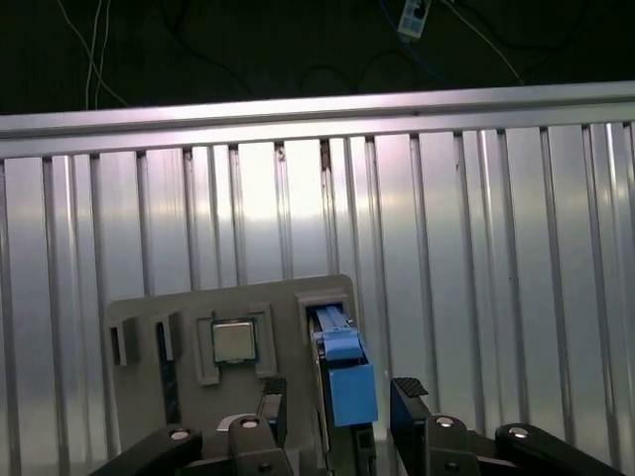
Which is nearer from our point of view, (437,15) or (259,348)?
(259,348)

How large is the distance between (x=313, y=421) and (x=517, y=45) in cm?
135.1

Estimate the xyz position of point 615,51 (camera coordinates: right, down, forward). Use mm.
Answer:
(961, -613, 1247)

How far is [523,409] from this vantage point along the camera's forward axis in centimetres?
34.7

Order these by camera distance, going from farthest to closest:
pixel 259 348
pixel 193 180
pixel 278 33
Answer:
pixel 278 33 > pixel 193 180 > pixel 259 348

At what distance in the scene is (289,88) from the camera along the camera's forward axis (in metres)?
1.183

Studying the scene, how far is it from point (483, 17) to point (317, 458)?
137.0 centimetres

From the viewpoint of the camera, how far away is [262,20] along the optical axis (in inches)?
46.48

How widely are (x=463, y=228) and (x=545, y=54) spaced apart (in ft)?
3.995

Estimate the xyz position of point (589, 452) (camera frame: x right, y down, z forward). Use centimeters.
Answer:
(24.5, 18.8, 34.7)

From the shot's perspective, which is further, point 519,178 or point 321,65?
point 321,65

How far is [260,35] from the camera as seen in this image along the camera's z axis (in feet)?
3.872

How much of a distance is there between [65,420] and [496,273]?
15.50 inches

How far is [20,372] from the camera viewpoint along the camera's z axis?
1.078ft

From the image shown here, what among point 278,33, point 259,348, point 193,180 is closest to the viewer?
point 259,348

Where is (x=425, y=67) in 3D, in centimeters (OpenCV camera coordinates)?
(34.0, -54.0, 121.0)

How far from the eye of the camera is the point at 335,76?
3.908ft

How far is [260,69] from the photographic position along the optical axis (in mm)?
1179

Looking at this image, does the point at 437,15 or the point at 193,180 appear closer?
the point at 193,180

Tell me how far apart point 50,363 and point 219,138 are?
0.787 ft

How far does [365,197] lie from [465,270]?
11.0cm

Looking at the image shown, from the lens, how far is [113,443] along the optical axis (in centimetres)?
33.0

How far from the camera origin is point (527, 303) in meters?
0.350
